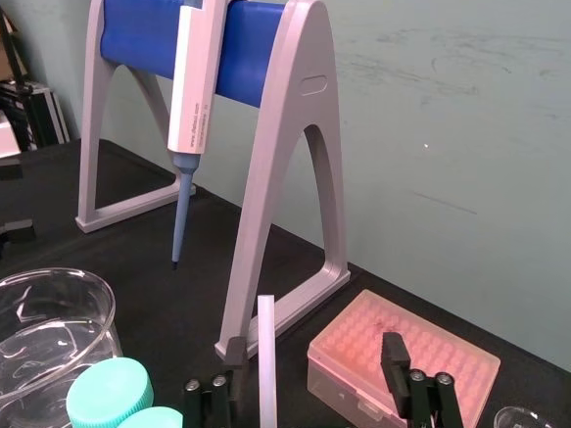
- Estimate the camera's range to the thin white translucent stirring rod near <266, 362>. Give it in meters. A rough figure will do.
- 0.16 m
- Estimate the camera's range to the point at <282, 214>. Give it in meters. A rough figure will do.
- 0.89 m
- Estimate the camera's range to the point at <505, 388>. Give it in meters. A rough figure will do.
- 0.31 m
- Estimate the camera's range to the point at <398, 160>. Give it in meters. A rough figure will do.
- 0.66 m
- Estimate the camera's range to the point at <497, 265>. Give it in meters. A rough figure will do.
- 0.62 m
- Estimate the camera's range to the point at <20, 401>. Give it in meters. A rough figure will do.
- 0.18 m
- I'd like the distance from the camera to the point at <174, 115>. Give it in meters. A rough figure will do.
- 0.29 m
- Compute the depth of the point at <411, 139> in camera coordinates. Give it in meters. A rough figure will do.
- 0.63 m
